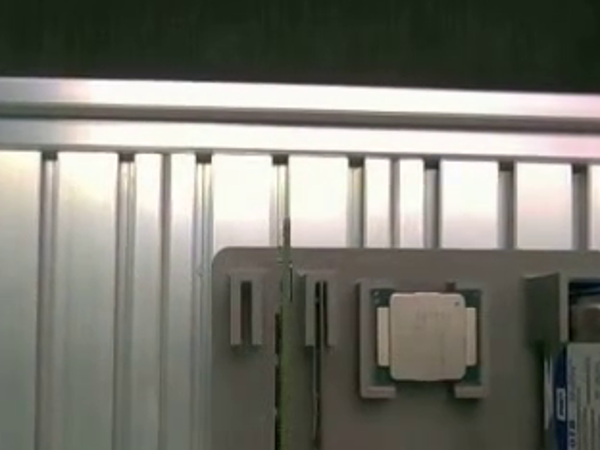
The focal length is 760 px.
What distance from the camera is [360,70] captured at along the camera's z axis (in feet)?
4.255

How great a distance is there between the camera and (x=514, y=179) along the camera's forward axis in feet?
1.357

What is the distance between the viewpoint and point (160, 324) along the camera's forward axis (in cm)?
38.3

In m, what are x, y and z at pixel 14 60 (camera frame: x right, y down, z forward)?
(-0.461, -0.264, 1.224)

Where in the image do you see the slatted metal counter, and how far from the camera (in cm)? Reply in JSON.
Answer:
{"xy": [16, 424], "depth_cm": 36.6}

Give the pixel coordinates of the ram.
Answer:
(285,424)

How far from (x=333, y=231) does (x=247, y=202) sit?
0.047m

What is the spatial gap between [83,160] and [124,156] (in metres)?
0.021

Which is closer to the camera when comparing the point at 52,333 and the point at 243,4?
the point at 52,333

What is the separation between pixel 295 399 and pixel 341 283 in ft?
0.206

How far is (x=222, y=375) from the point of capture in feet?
1.232

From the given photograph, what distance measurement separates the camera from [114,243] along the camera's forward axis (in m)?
0.387

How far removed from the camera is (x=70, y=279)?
1.250ft

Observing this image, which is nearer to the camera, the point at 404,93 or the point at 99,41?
the point at 404,93

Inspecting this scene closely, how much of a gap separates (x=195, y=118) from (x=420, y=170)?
12.1 centimetres

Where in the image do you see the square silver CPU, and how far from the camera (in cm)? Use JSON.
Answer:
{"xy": [425, 337], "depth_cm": 37.3}

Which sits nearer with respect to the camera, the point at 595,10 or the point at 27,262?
the point at 27,262

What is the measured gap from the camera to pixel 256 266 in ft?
1.259

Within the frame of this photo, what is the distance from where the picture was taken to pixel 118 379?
376 mm

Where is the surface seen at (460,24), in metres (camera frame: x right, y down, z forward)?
(0.265, -0.332, 1.334)
